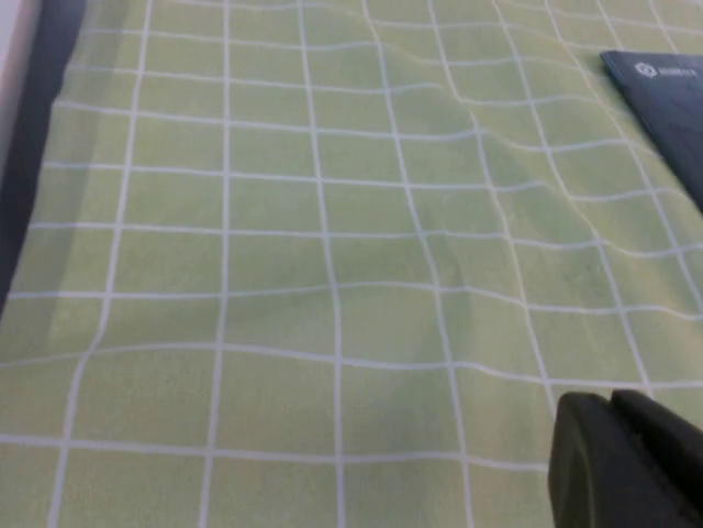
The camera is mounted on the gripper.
farther from lens, the surface at (500,212) or the surface at (600,374):
surface at (500,212)
estimated 3D distance, the surface at (542,371) to the surface at (348,294) (cm):
10
distance from the surface at (399,272) to the surface at (500,212) (cm):
8
spatial distance the surface at (179,186) to the surface at (600,374) (cm):
23
the surface at (644,409) range from camera (cm):
10
the surface at (179,186) camera range (cm):
35
the surface at (542,371) camera depth (cm):
31
depth at the surface at (399,272) (cm):
33
